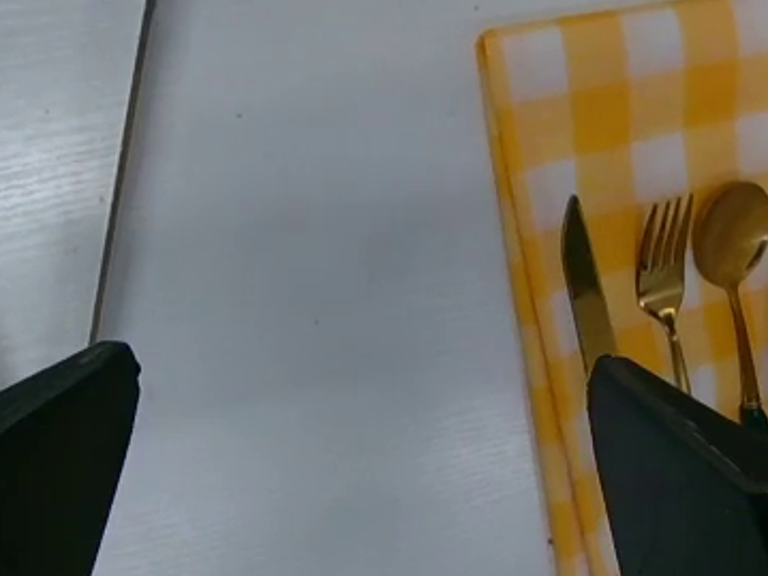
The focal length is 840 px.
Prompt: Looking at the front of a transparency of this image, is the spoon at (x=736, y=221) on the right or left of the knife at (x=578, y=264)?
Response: right

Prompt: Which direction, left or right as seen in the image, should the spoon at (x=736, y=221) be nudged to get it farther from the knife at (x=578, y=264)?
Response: right

